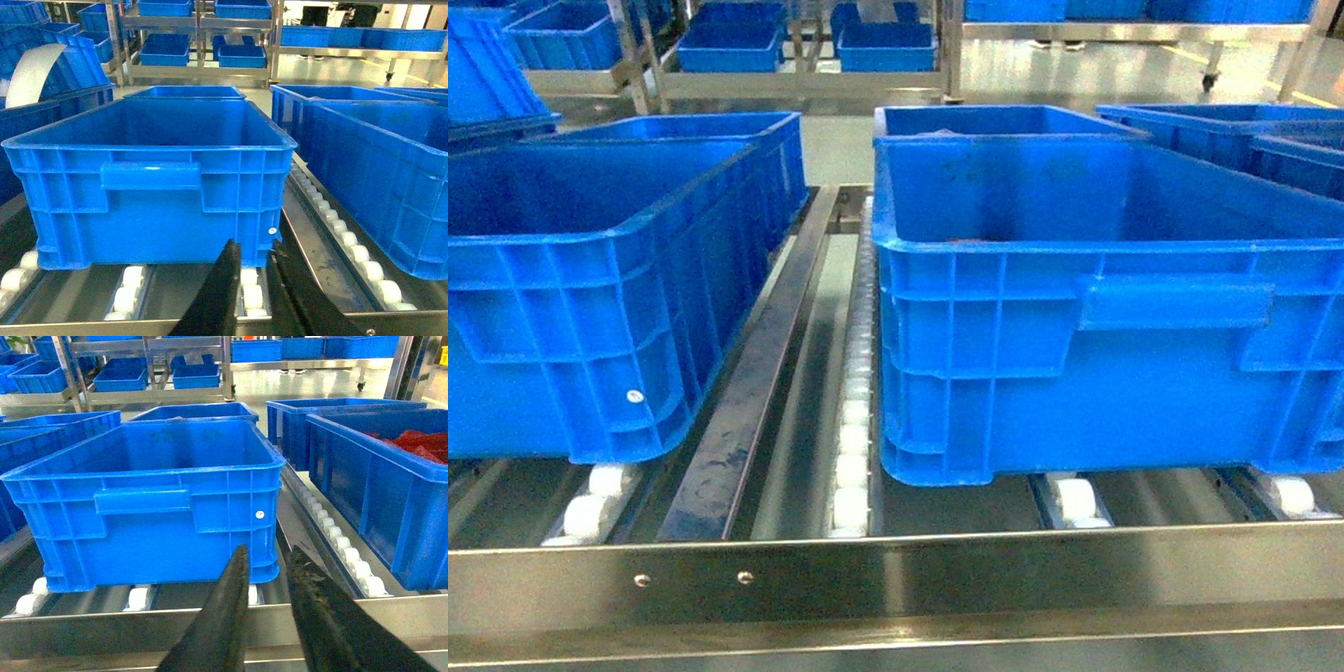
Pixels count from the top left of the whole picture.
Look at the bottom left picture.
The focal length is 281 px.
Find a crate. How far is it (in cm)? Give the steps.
Location: (140, 518)
Opposite edges: (15, 504), (278, 491)
Size in the image = √((278 − 15)² + (504 − 491)²) = 263 px
True size ≈ 30.1 cm
Depth = focal length × true size ÷ size in the image = 281 × 30.1 ÷ 263 = 32.2 cm
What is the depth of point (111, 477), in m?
0.302
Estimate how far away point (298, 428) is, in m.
0.782
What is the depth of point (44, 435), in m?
0.649
